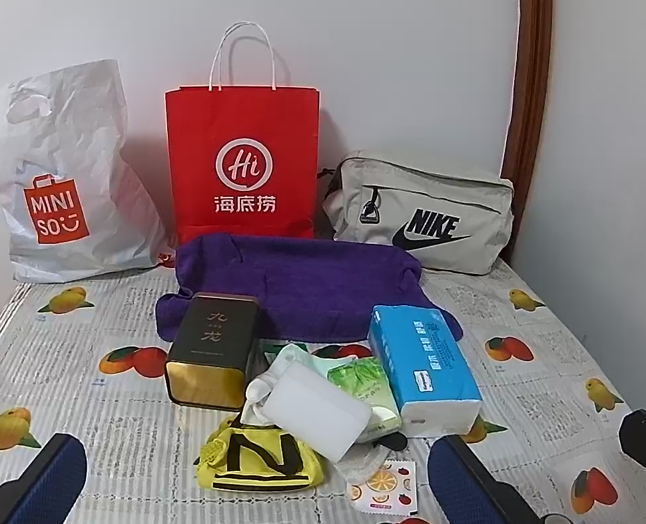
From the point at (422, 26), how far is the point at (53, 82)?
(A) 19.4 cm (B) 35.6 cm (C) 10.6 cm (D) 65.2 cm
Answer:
(D)
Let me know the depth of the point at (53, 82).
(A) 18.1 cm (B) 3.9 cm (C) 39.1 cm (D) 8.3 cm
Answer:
(C)
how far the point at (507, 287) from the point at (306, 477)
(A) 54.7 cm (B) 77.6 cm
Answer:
(A)
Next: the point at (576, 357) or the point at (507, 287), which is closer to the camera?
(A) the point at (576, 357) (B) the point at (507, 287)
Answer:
(A)
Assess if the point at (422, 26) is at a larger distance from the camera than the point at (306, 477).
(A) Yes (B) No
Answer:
(A)
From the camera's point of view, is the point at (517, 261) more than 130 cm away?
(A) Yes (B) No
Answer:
(B)
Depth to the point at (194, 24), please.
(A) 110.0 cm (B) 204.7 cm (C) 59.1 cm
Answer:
(C)
